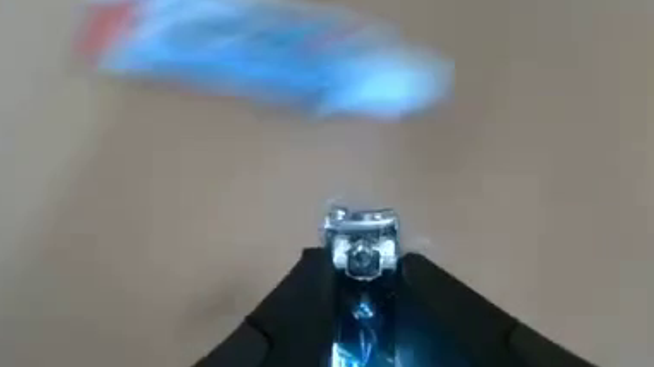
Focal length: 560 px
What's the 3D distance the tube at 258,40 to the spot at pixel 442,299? 4.6 in
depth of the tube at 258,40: 6.8 in
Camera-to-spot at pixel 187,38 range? 6.5 in
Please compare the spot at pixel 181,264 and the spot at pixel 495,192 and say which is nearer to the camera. the spot at pixel 181,264
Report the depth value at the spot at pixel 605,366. 7.4 in
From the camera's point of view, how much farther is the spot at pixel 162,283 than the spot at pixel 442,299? 2.5 in
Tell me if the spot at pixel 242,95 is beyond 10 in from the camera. no
